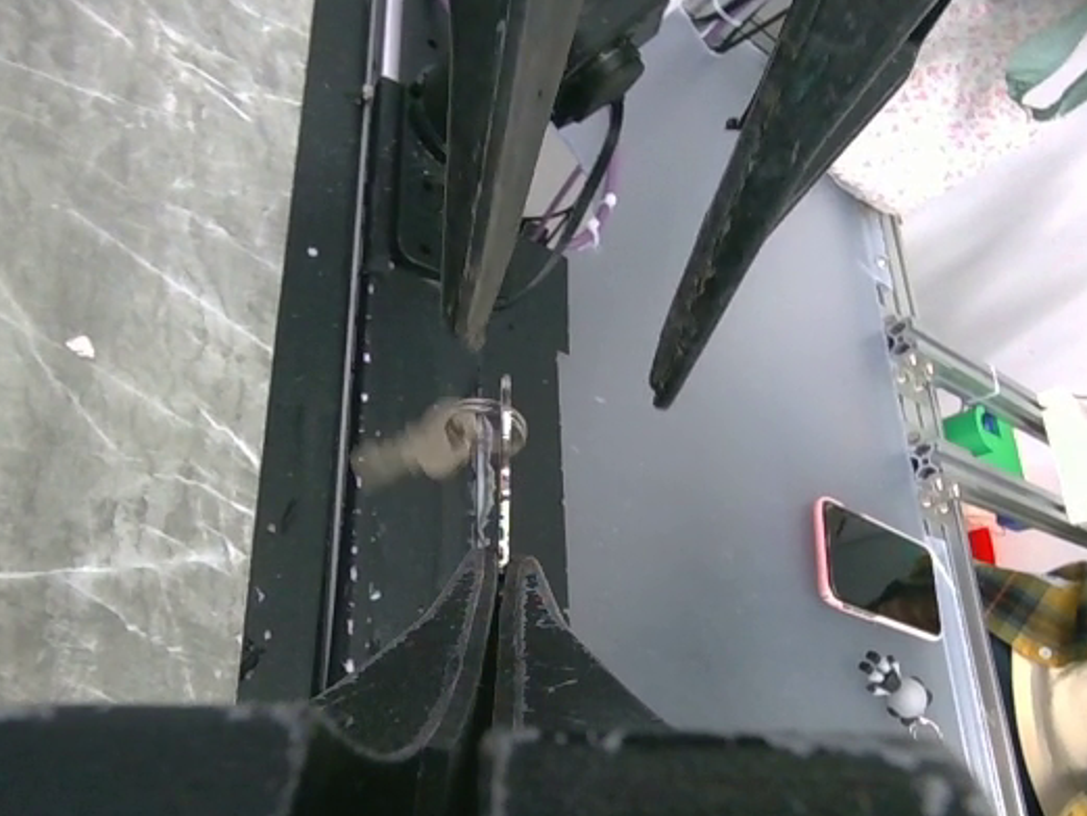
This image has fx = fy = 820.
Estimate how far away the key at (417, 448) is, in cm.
39.6
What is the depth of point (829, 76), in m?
0.10
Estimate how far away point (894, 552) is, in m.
0.61
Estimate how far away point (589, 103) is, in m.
0.38
